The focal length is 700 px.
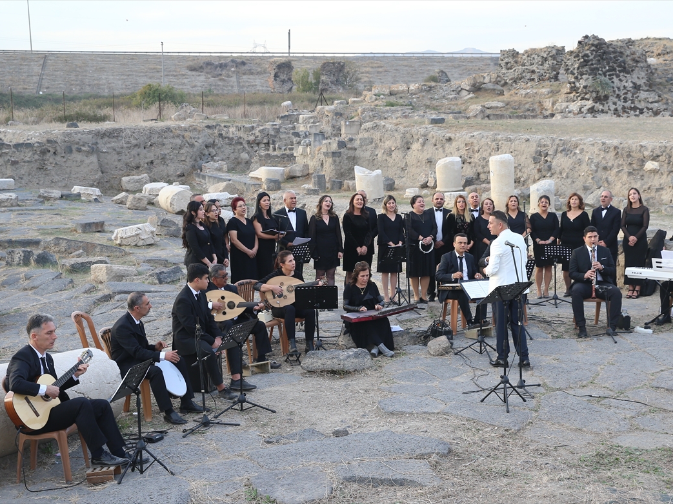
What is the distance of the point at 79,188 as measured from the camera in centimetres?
2320

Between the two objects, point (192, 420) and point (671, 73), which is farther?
point (671, 73)

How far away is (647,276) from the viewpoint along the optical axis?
364 inches

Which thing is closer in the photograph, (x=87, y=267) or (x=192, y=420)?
(x=192, y=420)

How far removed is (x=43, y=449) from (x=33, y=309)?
5390 mm

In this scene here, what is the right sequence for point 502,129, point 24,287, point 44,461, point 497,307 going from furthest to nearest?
1. point 502,129
2. point 24,287
3. point 497,307
4. point 44,461

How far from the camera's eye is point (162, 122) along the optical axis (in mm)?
31041

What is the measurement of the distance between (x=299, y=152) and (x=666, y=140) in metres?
12.6

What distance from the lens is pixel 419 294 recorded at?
10629 millimetres

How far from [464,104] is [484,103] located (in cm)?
86

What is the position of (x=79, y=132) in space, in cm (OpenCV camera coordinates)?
(-983, -458, 2688)

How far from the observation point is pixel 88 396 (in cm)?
628

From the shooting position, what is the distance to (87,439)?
5416mm

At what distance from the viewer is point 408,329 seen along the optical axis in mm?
9138

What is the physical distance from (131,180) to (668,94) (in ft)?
73.0

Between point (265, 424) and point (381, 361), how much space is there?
7.23ft

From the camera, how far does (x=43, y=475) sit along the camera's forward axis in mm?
5523

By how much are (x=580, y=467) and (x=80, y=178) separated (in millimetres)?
24351

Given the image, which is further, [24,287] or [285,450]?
[24,287]

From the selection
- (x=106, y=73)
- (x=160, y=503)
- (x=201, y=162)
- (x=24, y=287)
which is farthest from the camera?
(x=106, y=73)

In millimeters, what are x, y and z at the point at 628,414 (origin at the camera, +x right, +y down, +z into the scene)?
(2785, 1546, 6675)

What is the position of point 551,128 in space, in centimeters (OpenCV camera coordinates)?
(667, -384, 2176)

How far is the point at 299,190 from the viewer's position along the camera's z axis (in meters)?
22.3
